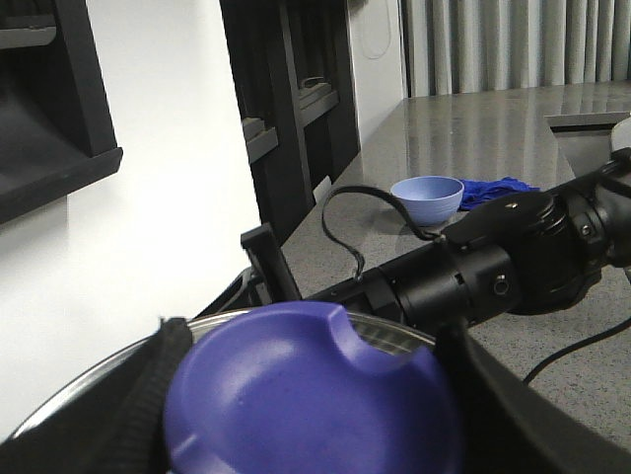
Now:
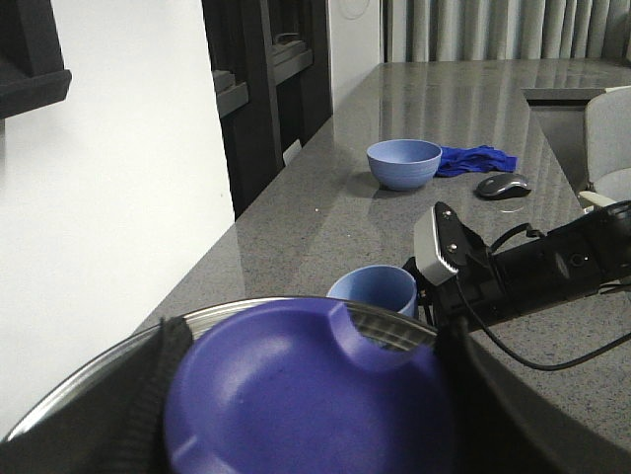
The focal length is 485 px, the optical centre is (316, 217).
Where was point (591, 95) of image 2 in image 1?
[617, 119]
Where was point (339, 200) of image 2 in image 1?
[366, 238]
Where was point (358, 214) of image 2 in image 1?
[385, 251]
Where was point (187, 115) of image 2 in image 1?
[221, 169]
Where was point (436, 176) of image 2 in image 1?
[460, 210]
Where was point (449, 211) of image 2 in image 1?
moved
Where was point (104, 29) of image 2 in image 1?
[147, 104]
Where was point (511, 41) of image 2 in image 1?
[533, 69]
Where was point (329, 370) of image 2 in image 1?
moved
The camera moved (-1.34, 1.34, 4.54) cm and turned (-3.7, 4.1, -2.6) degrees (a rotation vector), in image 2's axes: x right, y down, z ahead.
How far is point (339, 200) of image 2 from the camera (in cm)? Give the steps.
Match in image 1: (366, 238)
Lens distortion: small
Corrected for the turn = (366, 238) rotated by (3.7, -4.1, 2.6) degrees = (331, 208)
Parallax in x = 331 - 339 = -8 px, too small to triangulate
Depth ≈ 91.0 cm
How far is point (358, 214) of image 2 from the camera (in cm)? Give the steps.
Match in image 1: (385, 251)
Lens distortion: small
Corrected for the turn = (385, 251) rotated by (3.7, -4.1, 2.6) degrees = (349, 222)
Parallax in x = 349 - 358 = -9 px, too small to triangulate
Depth ≈ 85.6 cm
